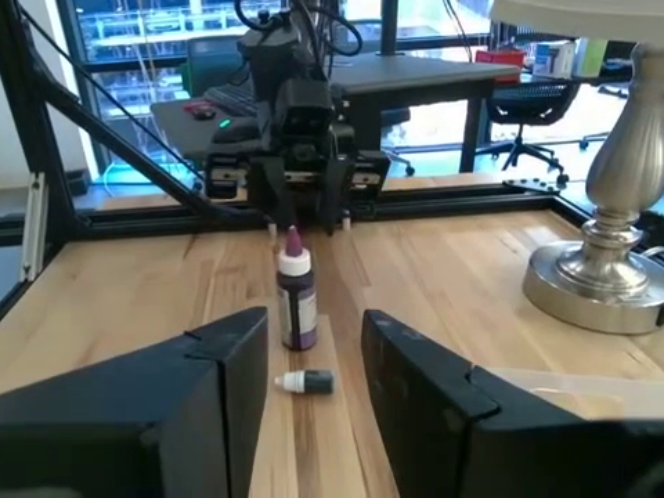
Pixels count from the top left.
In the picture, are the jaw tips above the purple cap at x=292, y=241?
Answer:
no
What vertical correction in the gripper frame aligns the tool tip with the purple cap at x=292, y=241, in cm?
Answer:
6.8cm down
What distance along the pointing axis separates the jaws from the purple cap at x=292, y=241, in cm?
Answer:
~25.9cm
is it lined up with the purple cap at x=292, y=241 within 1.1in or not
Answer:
no
